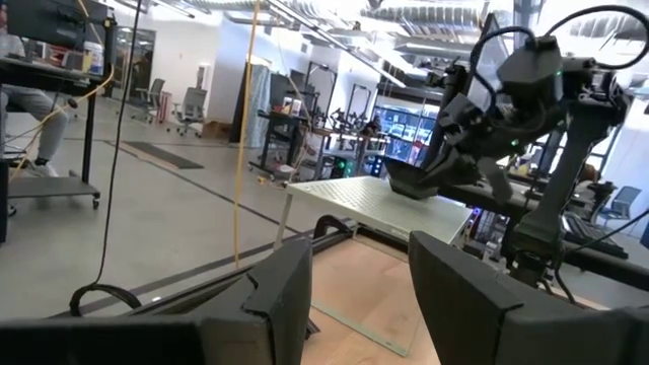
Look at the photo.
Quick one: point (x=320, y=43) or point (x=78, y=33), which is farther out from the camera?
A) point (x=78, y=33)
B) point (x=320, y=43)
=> B) point (x=320, y=43)
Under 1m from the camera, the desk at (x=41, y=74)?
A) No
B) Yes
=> A) No
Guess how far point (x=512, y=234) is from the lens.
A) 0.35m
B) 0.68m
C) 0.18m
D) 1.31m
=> B) 0.68m
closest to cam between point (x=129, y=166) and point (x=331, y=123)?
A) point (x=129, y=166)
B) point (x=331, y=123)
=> A) point (x=129, y=166)
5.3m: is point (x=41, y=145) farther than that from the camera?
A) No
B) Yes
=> A) No
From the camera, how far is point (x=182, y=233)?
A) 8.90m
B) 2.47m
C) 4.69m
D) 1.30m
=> B) 2.47m
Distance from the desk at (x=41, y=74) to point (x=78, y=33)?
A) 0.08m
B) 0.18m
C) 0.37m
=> C) 0.37m
